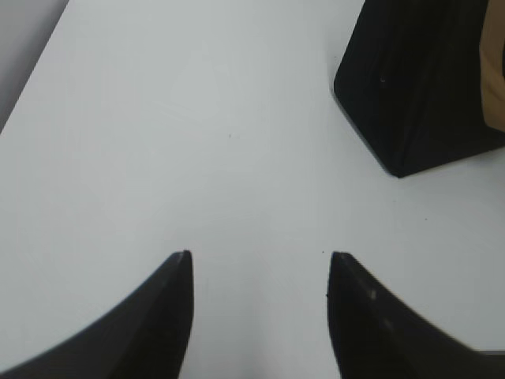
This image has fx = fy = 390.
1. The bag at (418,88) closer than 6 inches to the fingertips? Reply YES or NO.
NO.
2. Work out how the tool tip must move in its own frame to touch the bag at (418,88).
Right 5.3 inches, then up 1.1 inches, then forward 9.2 inches.
